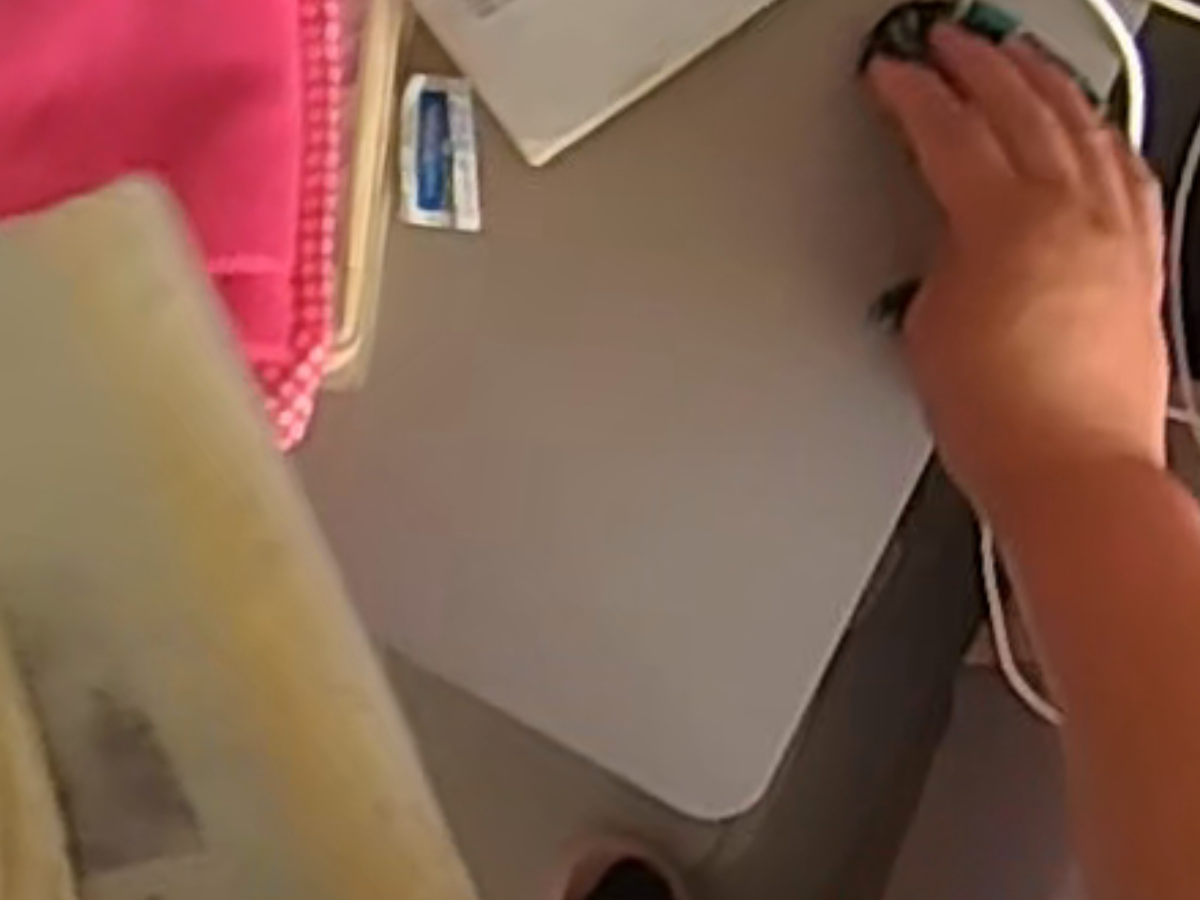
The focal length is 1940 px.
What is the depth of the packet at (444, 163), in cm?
61.6
